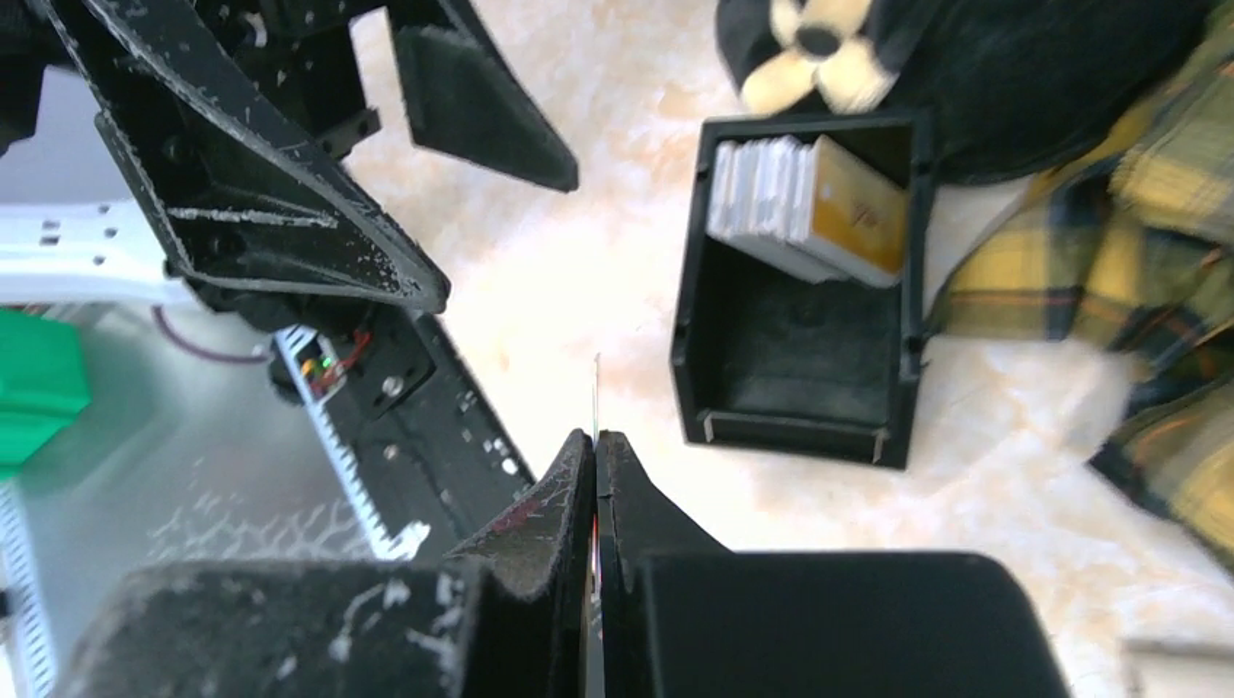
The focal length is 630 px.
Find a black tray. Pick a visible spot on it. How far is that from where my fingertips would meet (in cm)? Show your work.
Where the fingertips would meet: at (600, 440), depth ≈ 14.9 cm
Black tray: at (795, 352), depth ≈ 38.7 cm
Ahead = object depth - fingertip depth = 38.7 - 14.9 = 23.8 cm
Right of the fingertips ≈ 11.3 cm
Down from the fingertips ≈ -2.1 cm
Straight-line distance = √(ahead² + right² + down²) = √(23.8² + 11.3² + (-2.1)²) = 26.4 cm
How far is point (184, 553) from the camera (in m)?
0.53
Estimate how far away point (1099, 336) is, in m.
0.32
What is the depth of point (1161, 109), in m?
0.26
